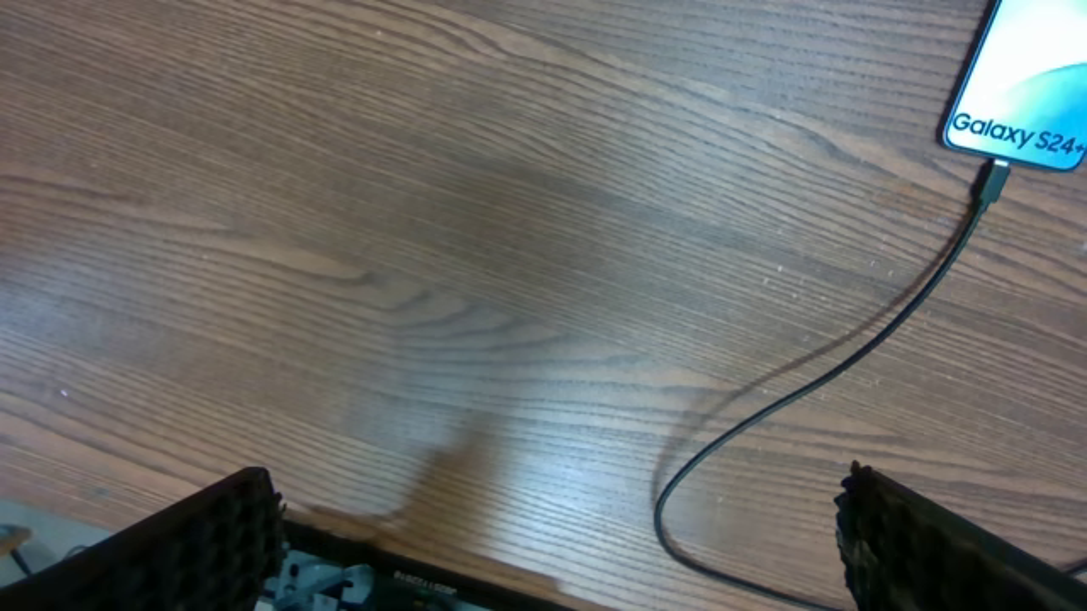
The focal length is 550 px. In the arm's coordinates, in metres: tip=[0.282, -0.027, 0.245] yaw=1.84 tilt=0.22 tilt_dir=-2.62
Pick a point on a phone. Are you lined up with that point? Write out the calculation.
Phone: pixel (1016, 117)
Where the gripper would land: (567, 263)
Offset right in the picture ≈ 0.241 m
Offset up in the picture ≈ 0.087 m
Picture right, in the arm's axes = (cos(yaw), sin(yaw)) = (cos(1.84), sin(1.84)) = (-0.266, 0.964)
Picture up, in the arm's axes = (-sin(yaw), cos(yaw)) = (-0.964, -0.266)
Move = offset right × picture right + offset up × picture up = 0.241 × (-0.266, 0.964) + 0.087 × (-0.964, -0.266) = (-0.148, 0.209) m
Goal = tip + move = (0.282, -0.027) + (-0.148, 0.209) = (0.134, 0.182) m
Length of the move = √((-0.148)² + 0.209²) = 0.256 m
Lined up (within 0.02 m)? 0.256 ≥ 0.02, so no
